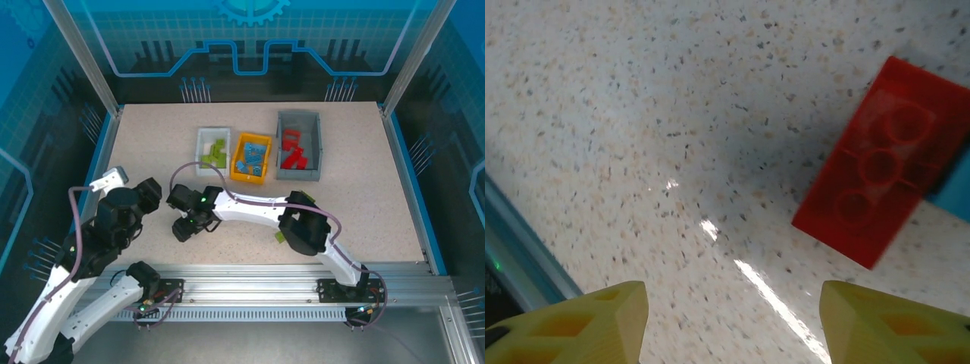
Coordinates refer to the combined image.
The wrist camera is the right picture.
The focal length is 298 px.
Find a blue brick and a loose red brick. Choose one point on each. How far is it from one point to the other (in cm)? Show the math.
Blue brick: pixel (956, 190), depth ≈ 8.4 cm
Loose red brick: pixel (879, 193), depth ≈ 9.8 cm
Difference across the image ≈ 1.5 cm
Depth difference = 9.8 − 8.4 = 1.4 cm
Total distance = √(difference across the image² + depth difference²) = √(1.5² + 1.4²) = 2.1 cm
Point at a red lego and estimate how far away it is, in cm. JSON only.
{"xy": [879, 162], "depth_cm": 9.7}
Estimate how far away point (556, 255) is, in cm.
16.9
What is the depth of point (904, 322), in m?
0.07
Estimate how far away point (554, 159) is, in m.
0.16
